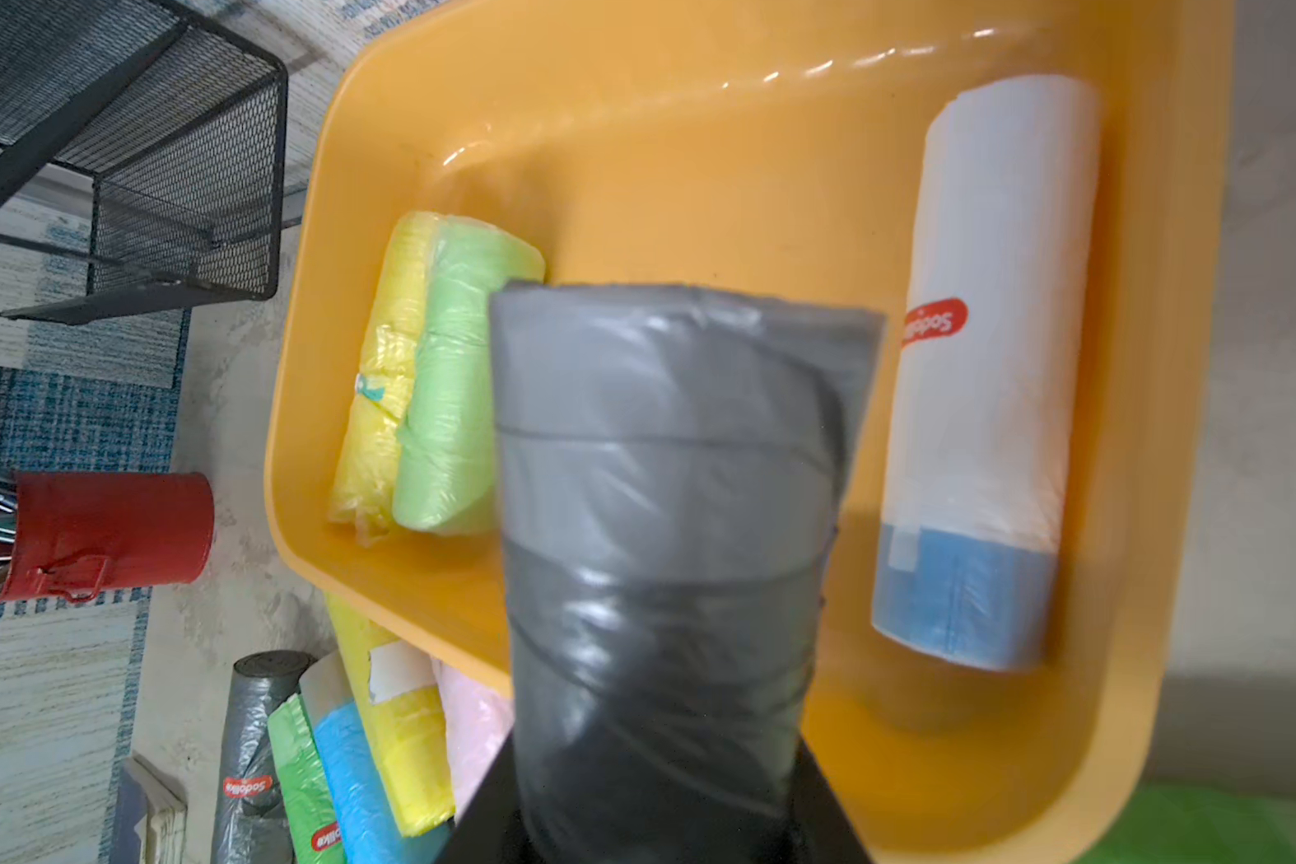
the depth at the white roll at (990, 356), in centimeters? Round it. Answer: Depth: 15 cm.
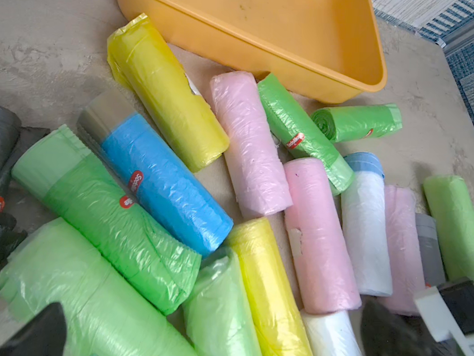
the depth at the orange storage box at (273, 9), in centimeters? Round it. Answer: Depth: 43 cm.
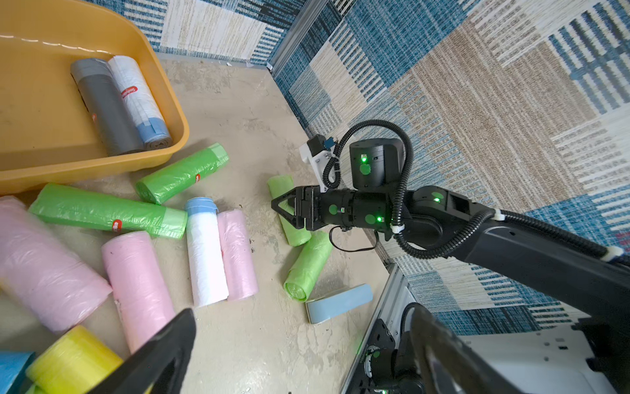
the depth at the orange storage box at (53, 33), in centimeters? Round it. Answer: Depth: 31 cm.
